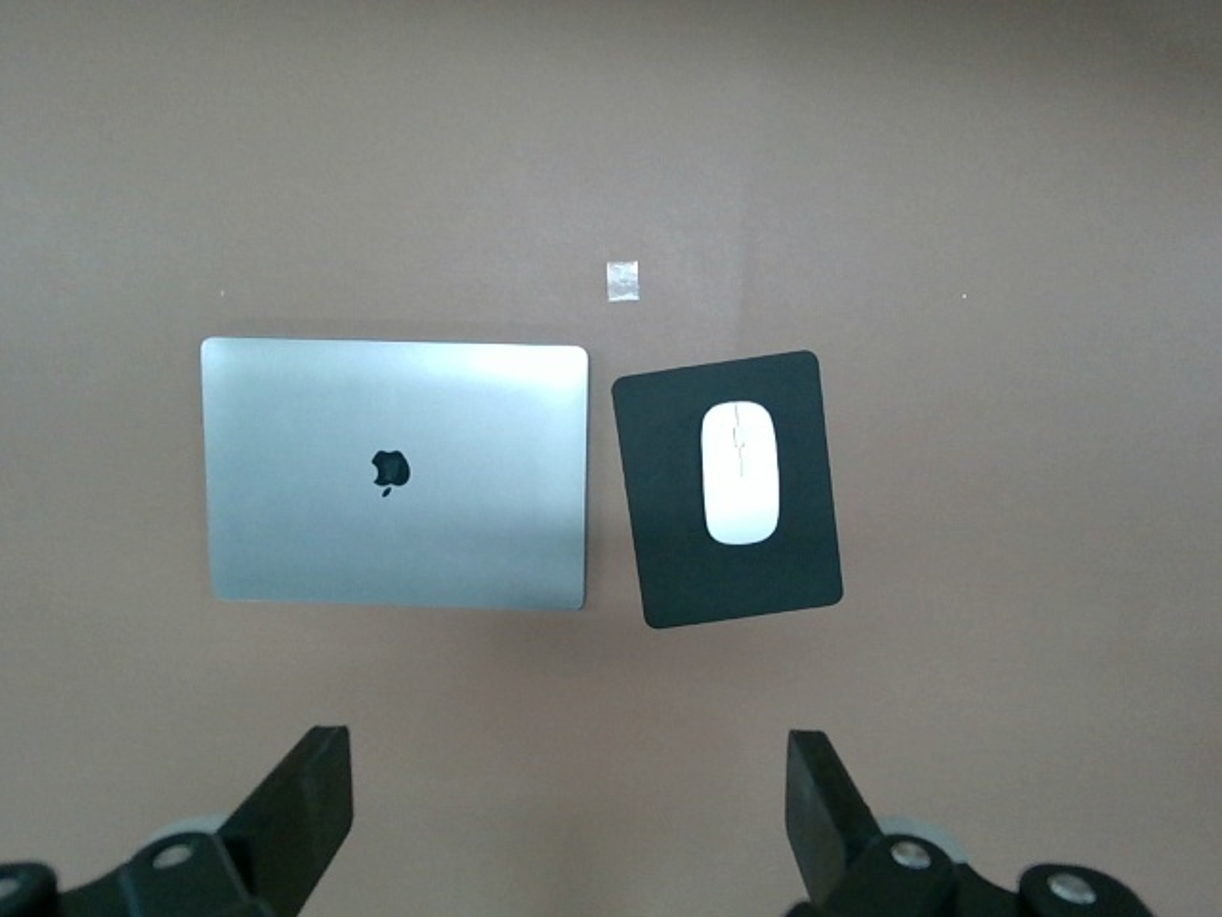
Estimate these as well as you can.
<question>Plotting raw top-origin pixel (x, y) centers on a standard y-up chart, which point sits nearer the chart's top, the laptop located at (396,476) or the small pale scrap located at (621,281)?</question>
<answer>the laptop</answer>
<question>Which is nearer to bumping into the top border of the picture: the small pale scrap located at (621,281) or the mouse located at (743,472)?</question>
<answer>the small pale scrap</answer>
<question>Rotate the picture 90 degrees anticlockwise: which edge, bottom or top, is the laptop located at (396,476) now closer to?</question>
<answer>bottom</answer>
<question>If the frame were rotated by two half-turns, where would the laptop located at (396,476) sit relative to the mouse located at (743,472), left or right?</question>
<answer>left</answer>
